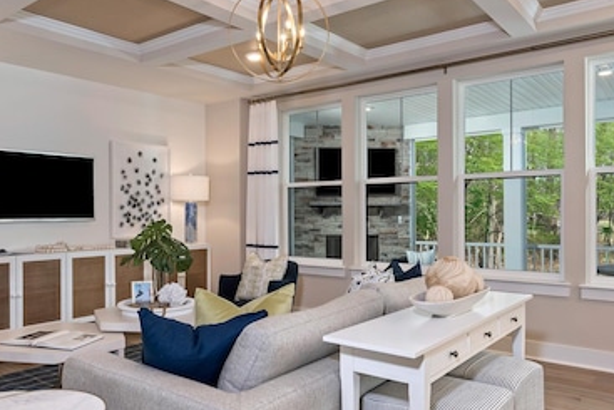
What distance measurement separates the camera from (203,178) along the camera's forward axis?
595cm

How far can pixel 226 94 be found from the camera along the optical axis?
5.99 m

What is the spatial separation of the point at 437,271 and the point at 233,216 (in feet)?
13.4

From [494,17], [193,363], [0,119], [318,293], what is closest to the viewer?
[193,363]

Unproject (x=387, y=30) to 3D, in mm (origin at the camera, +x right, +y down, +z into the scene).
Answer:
(627, -1383, 4431)

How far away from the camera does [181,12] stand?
3.83m

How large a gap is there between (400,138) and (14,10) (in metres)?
3.51

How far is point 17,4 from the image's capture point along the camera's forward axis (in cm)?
330

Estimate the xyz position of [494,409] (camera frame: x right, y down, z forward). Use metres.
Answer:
(0.72, 0.79, 2.06)

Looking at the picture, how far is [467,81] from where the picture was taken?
4.94 meters

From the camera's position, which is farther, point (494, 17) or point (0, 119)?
point (0, 119)

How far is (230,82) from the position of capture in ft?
18.2

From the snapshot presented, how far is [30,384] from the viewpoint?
11.8 feet

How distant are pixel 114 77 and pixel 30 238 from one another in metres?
1.74

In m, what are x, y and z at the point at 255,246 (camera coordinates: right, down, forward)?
(-0.60, 0.48, 5.98)

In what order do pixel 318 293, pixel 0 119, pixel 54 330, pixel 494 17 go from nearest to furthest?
pixel 54 330, pixel 494 17, pixel 0 119, pixel 318 293

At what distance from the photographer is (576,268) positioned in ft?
14.1

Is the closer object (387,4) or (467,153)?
(387,4)

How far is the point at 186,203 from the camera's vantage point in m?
6.06

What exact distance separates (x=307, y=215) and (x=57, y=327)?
324 centimetres

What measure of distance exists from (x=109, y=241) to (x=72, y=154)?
95 cm

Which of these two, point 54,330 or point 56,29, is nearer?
point 54,330

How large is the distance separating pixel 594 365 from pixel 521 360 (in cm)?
187
